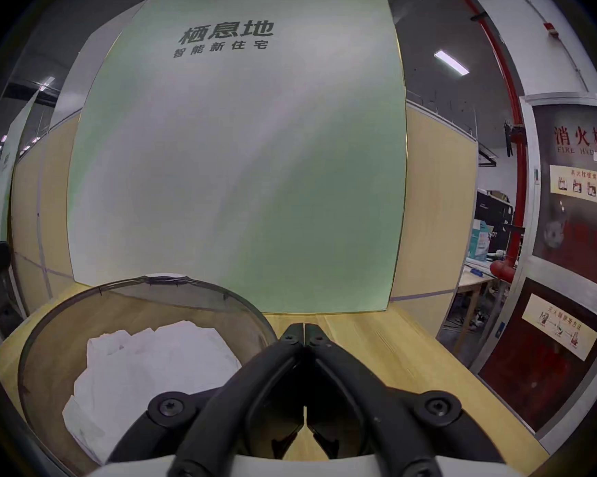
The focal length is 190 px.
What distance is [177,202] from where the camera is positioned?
41.6cm

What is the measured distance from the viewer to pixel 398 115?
1.421ft

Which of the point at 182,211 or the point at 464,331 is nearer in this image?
the point at 182,211

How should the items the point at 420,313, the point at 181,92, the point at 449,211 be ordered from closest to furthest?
the point at 181,92, the point at 449,211, the point at 420,313

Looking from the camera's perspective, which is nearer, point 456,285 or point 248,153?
point 248,153

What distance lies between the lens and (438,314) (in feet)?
2.153

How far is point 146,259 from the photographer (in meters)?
0.427

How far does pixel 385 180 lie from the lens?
46.1 cm

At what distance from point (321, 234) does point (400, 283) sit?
1.110 ft

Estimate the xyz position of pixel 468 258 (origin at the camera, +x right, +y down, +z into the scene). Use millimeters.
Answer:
(1259, 139, 1071)

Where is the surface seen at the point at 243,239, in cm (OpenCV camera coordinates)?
(-13.0, 0.2, 45.0)

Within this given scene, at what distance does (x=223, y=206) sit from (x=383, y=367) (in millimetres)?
500

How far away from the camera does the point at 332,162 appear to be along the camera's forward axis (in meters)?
0.442

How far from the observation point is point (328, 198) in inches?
17.94

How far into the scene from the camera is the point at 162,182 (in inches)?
15.82

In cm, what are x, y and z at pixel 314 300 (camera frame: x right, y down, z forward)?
(4.3, 16.5, 49.7)

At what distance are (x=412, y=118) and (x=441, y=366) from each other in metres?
0.685

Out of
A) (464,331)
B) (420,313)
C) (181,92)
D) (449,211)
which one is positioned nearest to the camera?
(181,92)

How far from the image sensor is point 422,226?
541 millimetres

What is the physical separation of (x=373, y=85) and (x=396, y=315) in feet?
2.229

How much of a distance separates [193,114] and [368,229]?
0.543 m

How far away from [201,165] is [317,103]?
0.325 m

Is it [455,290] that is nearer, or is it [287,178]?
[287,178]
